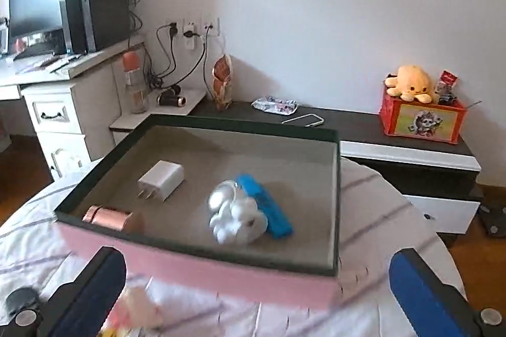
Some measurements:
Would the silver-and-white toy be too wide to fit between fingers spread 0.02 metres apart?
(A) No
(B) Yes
B
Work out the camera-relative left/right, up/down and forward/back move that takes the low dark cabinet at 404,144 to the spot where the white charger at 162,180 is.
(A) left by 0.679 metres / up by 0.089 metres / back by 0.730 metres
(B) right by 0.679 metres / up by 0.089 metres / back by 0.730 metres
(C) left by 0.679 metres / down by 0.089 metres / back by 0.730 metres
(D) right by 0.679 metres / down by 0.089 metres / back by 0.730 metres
C
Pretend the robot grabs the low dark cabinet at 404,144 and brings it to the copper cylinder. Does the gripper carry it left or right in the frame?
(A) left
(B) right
A
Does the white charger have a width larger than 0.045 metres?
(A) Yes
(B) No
A
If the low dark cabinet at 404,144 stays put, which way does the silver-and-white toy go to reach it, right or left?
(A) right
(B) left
A
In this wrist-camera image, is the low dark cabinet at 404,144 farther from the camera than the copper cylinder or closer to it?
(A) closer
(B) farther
B
